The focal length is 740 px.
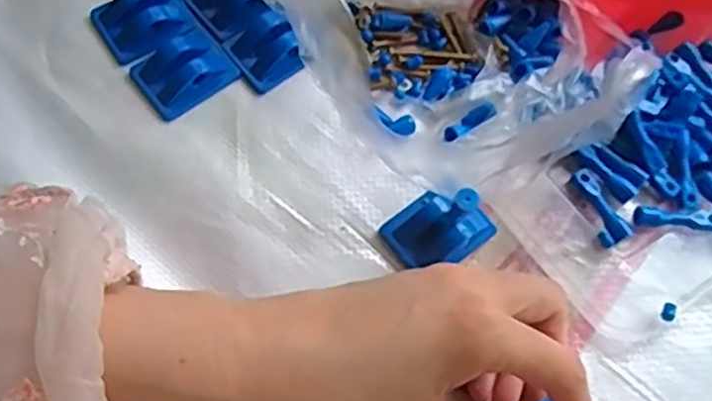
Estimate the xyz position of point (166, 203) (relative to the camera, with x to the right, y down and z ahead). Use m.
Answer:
(-0.086, 0.001, 0.329)

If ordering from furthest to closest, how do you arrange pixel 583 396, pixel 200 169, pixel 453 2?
pixel 453 2 → pixel 200 169 → pixel 583 396

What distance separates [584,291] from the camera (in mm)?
347

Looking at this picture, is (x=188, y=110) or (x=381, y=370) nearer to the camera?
(x=381, y=370)

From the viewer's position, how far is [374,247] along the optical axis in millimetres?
341

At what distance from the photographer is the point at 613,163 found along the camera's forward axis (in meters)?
0.37

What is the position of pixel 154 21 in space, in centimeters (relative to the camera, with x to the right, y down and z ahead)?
(-9.8, -8.7, 35.3)

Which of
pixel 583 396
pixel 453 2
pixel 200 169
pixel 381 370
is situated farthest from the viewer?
pixel 453 2

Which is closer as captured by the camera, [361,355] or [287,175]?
[361,355]

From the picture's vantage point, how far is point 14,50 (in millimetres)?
346

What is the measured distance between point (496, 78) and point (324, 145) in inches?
3.47

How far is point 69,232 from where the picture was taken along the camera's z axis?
0.24 m

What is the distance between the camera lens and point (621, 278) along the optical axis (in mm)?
355

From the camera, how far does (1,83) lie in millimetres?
336

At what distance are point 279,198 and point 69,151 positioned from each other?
10.1 cm

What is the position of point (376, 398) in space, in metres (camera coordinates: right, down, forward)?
(0.006, 0.069, 0.261)

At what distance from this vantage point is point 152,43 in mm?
351

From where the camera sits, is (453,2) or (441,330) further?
(453,2)

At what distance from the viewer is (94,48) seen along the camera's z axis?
0.35 metres

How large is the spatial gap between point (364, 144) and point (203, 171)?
0.08 metres

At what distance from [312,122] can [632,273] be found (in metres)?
0.16

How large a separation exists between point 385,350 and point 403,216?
0.09 metres

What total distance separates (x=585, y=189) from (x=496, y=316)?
11.7 cm
